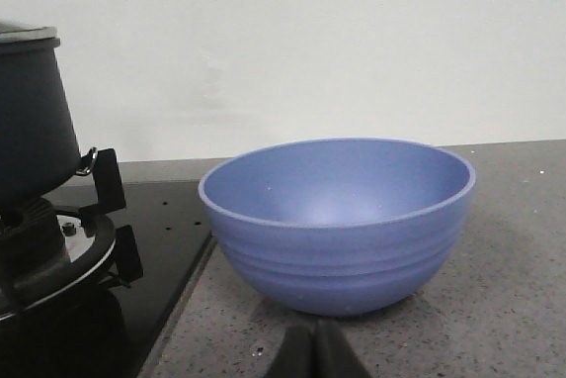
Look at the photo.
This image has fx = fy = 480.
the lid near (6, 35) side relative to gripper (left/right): Left.
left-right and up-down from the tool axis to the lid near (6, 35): 158 mm to the left and 75 mm up.
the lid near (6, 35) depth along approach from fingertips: 174 mm.
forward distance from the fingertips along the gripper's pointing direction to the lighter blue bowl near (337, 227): 89 mm.
